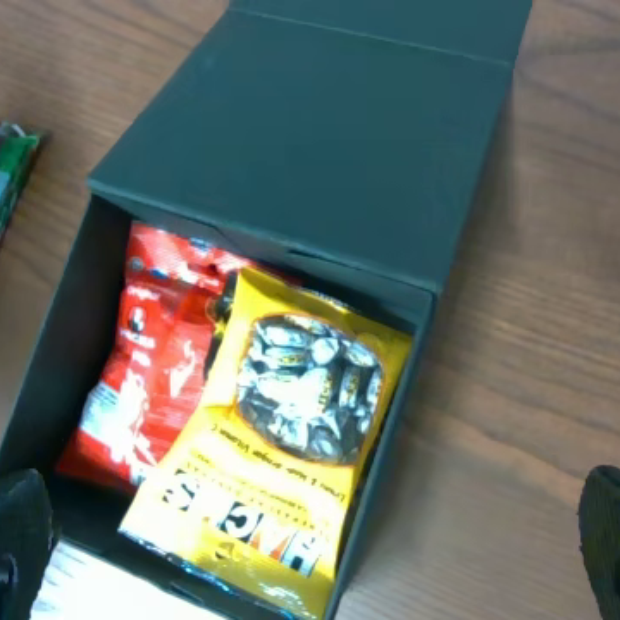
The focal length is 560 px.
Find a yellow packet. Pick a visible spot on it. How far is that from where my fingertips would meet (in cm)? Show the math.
Where the fingertips would meet: at (305, 512), depth ~ 9.5 cm
Yellow packet: at (240, 502), depth ~ 28.8 cm
Ahead = object depth - fingertip depth = 28.8 - 9.5 = 19.3 cm
Right of the fingertips ~ -3.4 cm
Down from the fingertips ~ 6.6 cm
Total distance = sqrt(ahead**2 + right**2 + down**2) = sqrt(19.3**2 + (-3.4)**2 + 6.6**2) = 20.7 cm
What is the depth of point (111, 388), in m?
0.337
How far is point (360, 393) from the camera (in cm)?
29.9
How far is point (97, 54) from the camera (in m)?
0.410
